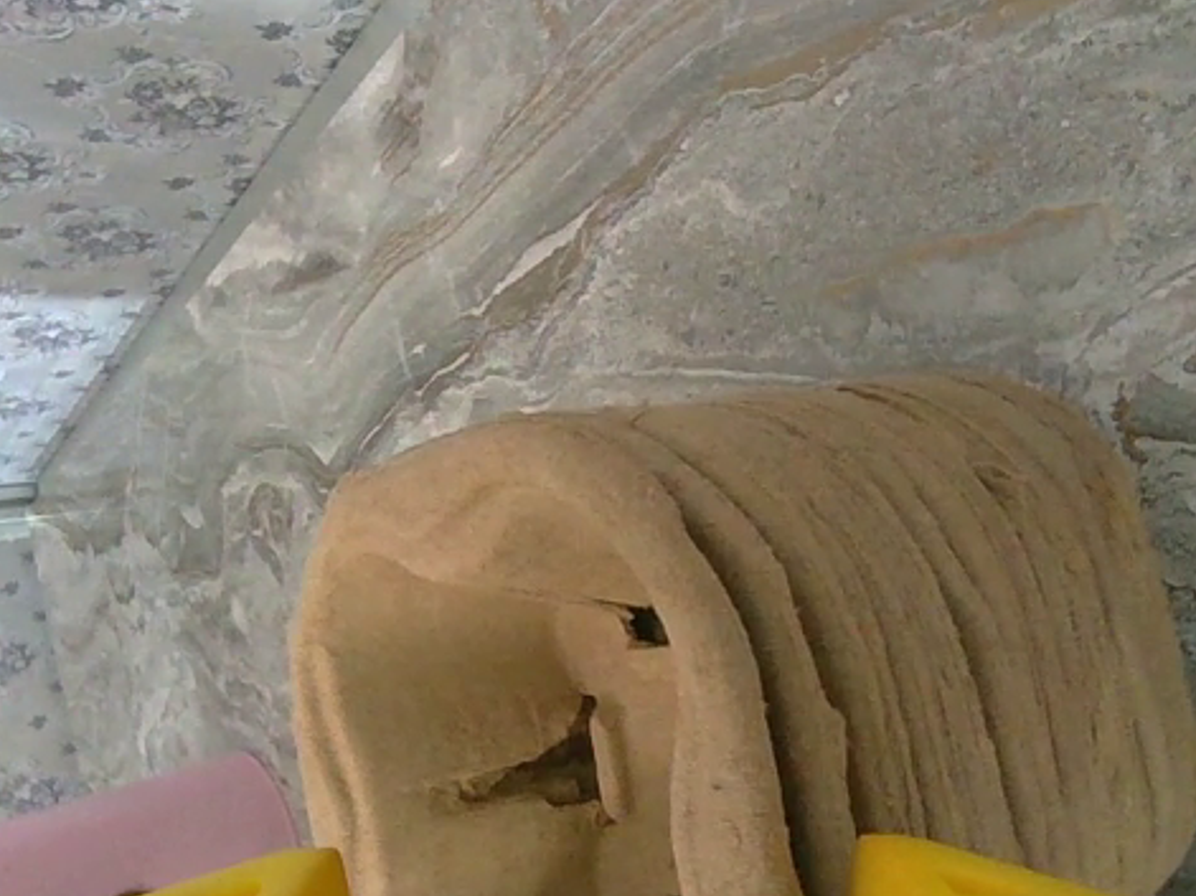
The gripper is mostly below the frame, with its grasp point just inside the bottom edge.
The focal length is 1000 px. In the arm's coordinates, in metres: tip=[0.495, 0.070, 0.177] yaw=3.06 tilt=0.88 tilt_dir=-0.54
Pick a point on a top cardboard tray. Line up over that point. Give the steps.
Top cardboard tray: at (539, 744)
Where the gripper would land: (665, 860)
Error right in the image ~ -0.068 m
Error up in the image ~ -0.013 m (measured parallel to the ground, though from here the point appears above the landing spot)
Image right, in the arm's axes = (cos(yaw), sin(yaw)) = (cos(3.06), sin(3.06)) = (-0.997, 0.082)
Image up, in the arm's axes = (-sin(yaw), cos(yaw)) = (-0.082, -0.997)
Move = error right * image right + error up * image up = -0.068 * (-0.997, 0.082) + (-0.013) * (-0.082, -0.997) = (0.069, 0.007) m
Target = tip + move = (0.495, 0.070) + (0.069, 0.007) = (0.564, 0.077) m
Distance to move = sqrt(0.069**2 + 0.007**2) = 0.069 m
Already lined up (within 0.02 m)? 0.069 >= 0.02, so no
